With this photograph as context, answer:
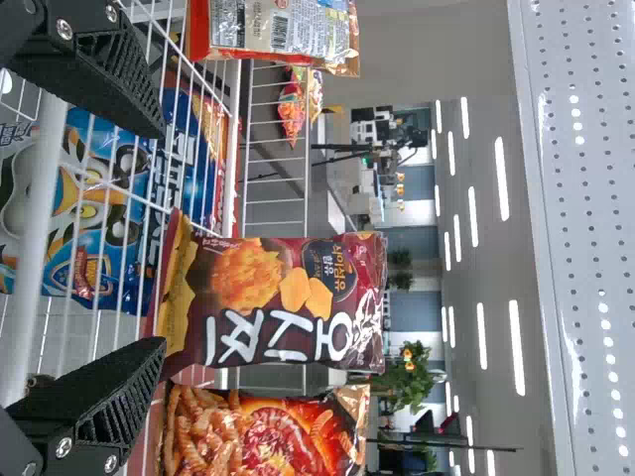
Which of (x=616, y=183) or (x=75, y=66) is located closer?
(x=75, y=66)

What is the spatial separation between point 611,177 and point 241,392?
40.2cm

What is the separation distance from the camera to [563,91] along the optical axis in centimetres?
40.2

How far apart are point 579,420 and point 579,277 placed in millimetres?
126

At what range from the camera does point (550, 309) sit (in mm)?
360

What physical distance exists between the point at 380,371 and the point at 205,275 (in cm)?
21.6

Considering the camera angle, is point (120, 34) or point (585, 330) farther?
point (585, 330)

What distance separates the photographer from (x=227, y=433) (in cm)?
32.3

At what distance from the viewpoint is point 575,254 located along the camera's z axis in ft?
1.199

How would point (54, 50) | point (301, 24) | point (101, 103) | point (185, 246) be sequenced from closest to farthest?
1. point (54, 50)
2. point (101, 103)
3. point (185, 246)
4. point (301, 24)

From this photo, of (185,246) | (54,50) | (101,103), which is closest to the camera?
(54,50)

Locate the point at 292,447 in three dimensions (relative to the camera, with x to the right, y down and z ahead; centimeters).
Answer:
(-2.6, 18.6, 34.0)

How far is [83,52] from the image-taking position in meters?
0.102

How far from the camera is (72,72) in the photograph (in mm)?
106

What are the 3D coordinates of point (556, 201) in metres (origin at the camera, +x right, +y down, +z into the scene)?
(0.229, -0.033, 0.380)

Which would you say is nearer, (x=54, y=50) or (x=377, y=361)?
(x=54, y=50)

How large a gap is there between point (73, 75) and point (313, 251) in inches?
11.51

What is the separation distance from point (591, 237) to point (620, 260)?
3.1 centimetres

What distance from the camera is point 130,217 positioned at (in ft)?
1.384

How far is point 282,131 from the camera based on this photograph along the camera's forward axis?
1.319 meters

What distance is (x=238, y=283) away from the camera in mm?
338

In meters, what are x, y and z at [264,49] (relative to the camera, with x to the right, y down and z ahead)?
(-0.063, -0.205, 0.426)

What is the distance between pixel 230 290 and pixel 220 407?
9.9 cm
